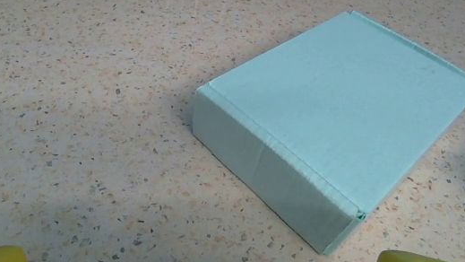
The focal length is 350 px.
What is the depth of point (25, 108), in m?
0.222
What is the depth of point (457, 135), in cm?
24.6
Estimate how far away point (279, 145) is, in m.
0.167
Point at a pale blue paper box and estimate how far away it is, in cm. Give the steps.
Pixel: (322, 122)
Opposite edges: (271, 49), (405, 173)
Span in pixels = √((405 - 271)² + (173 - 49)²) = 183 px
Actual span ≈ 10.3 cm
Distance from the camera = focal length · actual span / span in pixels = 350 · 10.3 / 183 = 19.7 cm
